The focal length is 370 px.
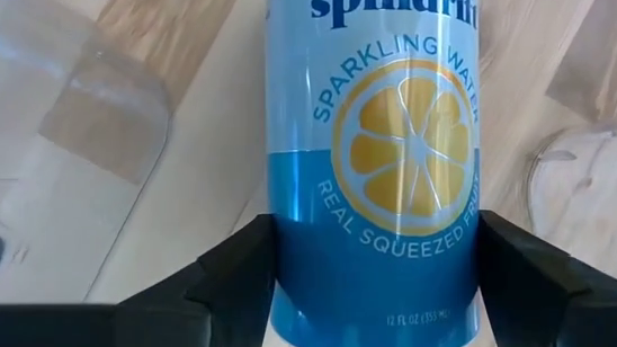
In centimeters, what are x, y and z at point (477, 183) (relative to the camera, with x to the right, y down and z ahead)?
(4.3, 0.2, 9.1)

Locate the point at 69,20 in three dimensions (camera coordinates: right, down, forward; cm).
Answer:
(-8.9, -5.7, 13.8)

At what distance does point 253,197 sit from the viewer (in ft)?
0.46

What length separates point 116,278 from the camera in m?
0.14

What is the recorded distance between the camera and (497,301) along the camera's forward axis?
3.11 inches

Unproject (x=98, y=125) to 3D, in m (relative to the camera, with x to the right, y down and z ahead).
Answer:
(-0.079, -0.018, 0.140)

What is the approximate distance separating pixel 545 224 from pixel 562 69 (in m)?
0.06

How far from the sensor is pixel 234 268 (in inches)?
2.82

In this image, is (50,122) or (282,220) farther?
(50,122)

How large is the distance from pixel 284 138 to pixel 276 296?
4.2 cm

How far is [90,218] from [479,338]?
159mm

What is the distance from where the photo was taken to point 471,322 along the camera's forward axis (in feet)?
0.29

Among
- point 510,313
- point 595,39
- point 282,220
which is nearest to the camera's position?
point 510,313

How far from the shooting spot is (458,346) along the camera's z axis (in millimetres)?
86

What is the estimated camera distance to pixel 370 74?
8.0cm

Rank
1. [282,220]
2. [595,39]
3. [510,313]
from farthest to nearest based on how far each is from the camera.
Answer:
1. [595,39]
2. [282,220]
3. [510,313]

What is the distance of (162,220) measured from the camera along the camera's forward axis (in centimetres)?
14.2

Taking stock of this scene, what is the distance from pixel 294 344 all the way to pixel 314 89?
63mm

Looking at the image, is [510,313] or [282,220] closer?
[510,313]

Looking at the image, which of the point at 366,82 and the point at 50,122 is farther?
the point at 50,122

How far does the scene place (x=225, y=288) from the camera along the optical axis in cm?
6.6

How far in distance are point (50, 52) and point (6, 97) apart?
2.4cm

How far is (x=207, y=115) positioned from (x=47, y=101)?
0.06 metres
